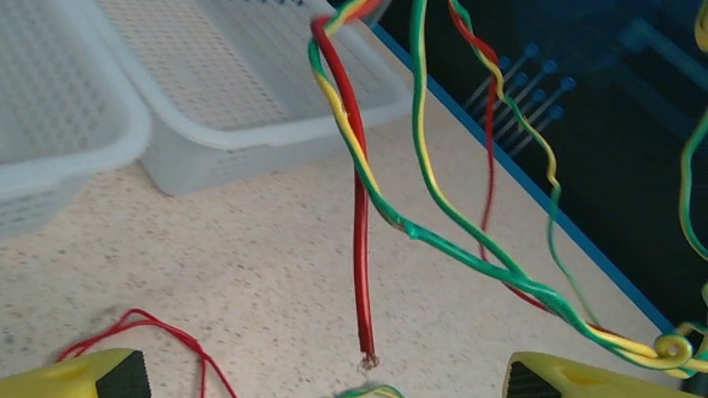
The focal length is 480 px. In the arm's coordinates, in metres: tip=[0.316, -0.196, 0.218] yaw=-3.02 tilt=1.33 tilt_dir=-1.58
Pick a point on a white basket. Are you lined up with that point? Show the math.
White basket: pixel (31, 109)
Where the gripper would land if lowered straight down: below the image
Offset right in the image ≈ -0.136 m
Offset up in the image ≈ 0.223 m
Image right, in the arm's axes = (cos(yaw), sin(yaw)) = (cos(-3.02), sin(-3.02)) = (-0.993, -0.121)
Image up, in the arm's axes = (-sin(yaw), cos(yaw)) = (0.121, -0.993)
Move = offset right * image right + offset up * image up = -0.136 * (-0.993, -0.121) + 0.223 * (0.121, -0.993) = (0.162, -0.205) m
Target = tip + move = (0.316, -0.196) + (0.162, -0.205) = (0.478, -0.401) m
Length of the move = sqrt(0.162^2 + (-0.205)^2) = 0.261 m
Lined up (within 0.02 m)? 0.261 >= 0.02, so no
